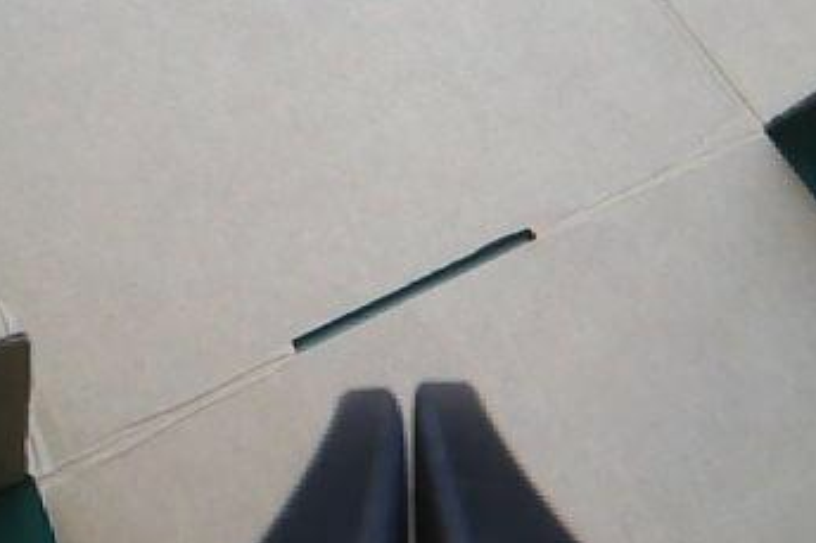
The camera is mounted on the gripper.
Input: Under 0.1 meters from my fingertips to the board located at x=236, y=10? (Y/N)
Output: N
